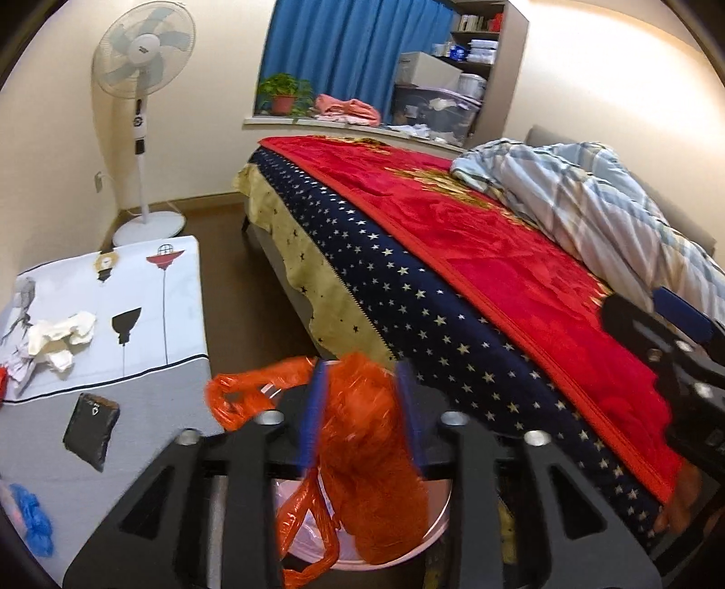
Between pixel column 394, row 316 and pixel column 176, row 193, the one that comes first in depth is pixel column 394, row 316.
Pixel column 234, row 141 sits 47.4in from the camera.
The distance from the camera to pixel column 199, row 130 is 41.3in.
The camera is separated from pixel column 471, row 97 by 73.1in.
Pixel column 338, row 265 lies at roughly 17.1in from the camera.
